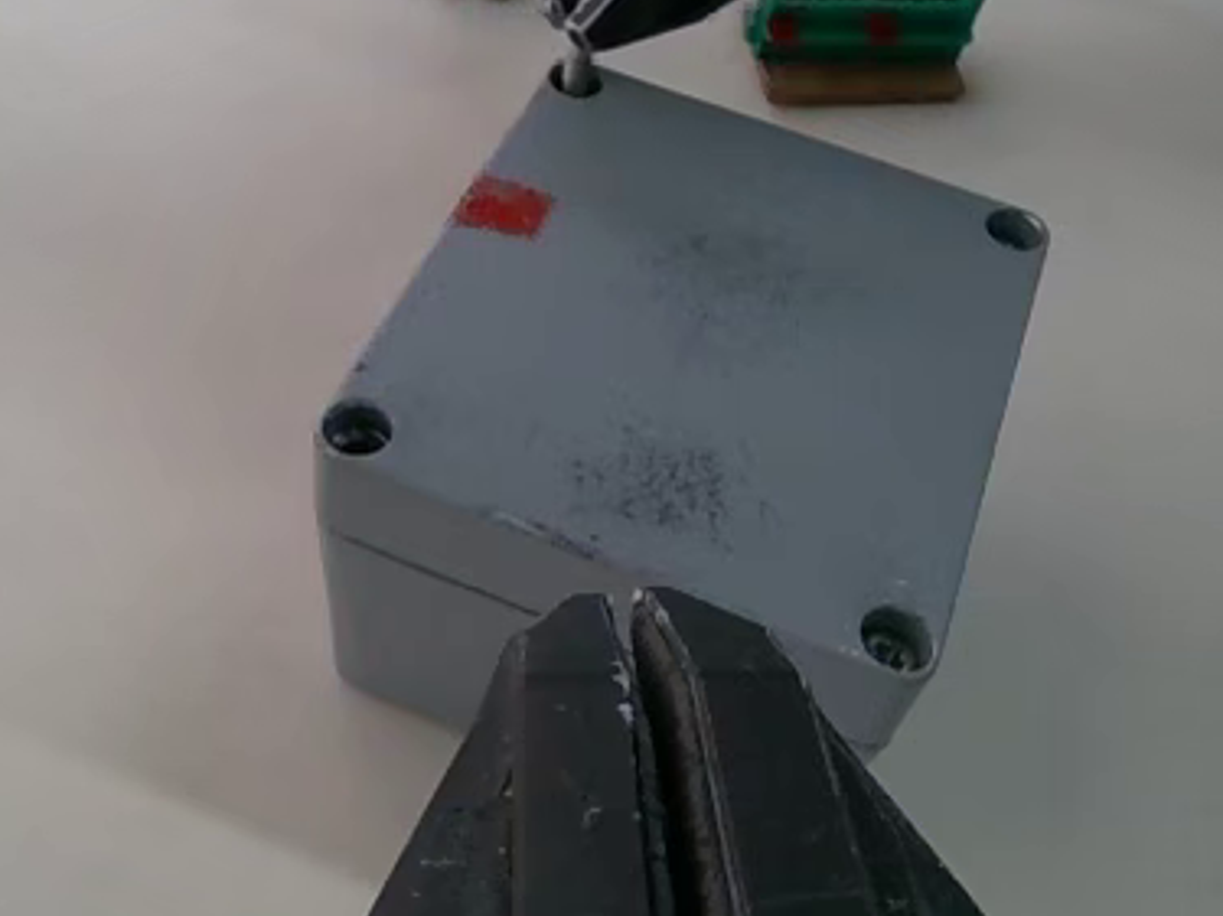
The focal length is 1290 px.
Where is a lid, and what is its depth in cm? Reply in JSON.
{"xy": [712, 376], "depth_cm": 13.8}
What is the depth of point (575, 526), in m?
0.125
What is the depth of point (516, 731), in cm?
7.4
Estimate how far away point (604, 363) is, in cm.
13.8
